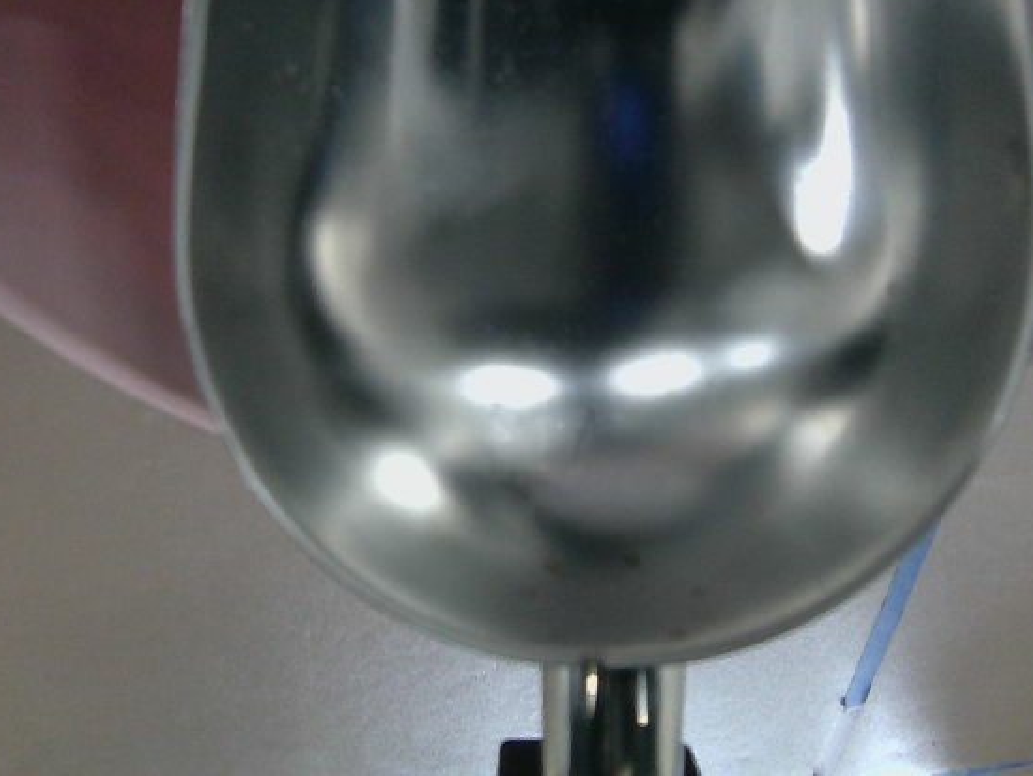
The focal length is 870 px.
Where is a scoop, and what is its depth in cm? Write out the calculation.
Pixel: (727, 354)
Edges: (190, 325), (1030, 325)
Size in the image = 1030 - 190 = 840 px
True size ~ 12.4 cm
Distance = focal length * true size / size in the image = 870 * 12.4 / 840 = 12.8 cm
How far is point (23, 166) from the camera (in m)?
0.113
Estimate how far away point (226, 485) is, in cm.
25.0
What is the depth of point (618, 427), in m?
0.125
